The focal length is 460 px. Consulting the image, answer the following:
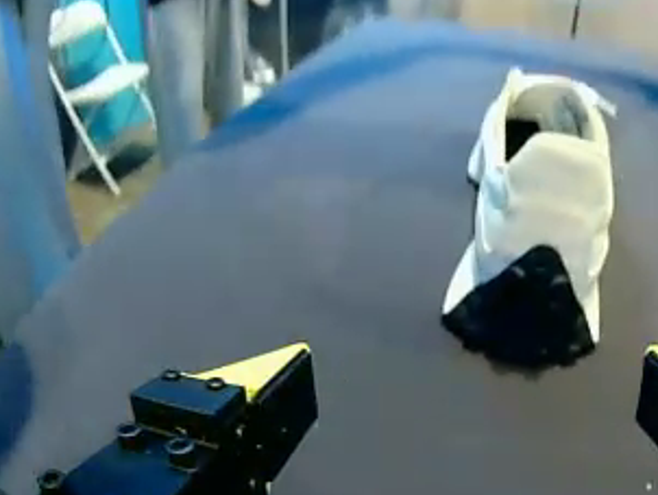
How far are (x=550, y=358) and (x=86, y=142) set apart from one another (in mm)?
2024

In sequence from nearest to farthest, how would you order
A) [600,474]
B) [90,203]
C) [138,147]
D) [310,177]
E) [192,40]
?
[600,474] → [310,177] → [192,40] → [90,203] → [138,147]

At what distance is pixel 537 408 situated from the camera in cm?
20.8

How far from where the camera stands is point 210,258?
32.9 centimetres

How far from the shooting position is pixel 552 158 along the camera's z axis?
176mm

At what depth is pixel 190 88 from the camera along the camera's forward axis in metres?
1.40

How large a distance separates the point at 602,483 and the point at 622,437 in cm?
3.0

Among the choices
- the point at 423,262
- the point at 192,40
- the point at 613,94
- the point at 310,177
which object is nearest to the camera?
the point at 423,262

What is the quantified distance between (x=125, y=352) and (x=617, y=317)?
1.009 ft

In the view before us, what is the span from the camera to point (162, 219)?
1.223 feet

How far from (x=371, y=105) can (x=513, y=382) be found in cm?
39.4

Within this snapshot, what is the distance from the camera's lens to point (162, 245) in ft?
1.13

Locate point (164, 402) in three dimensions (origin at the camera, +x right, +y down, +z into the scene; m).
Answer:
(-0.035, 0.031, 0.085)

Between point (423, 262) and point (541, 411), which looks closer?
point (541, 411)

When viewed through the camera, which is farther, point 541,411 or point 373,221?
point 373,221

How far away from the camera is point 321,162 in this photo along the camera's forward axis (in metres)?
0.43

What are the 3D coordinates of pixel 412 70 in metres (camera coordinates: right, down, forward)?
(0.115, -0.258, 0.631)

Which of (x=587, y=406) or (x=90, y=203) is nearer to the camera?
(x=587, y=406)

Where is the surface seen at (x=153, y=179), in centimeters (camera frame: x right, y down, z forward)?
(-83.4, -27.7, 202.4)

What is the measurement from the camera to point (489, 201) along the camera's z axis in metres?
0.22

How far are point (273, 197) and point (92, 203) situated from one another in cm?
183.9

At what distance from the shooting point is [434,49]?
729mm

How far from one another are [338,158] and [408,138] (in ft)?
0.26
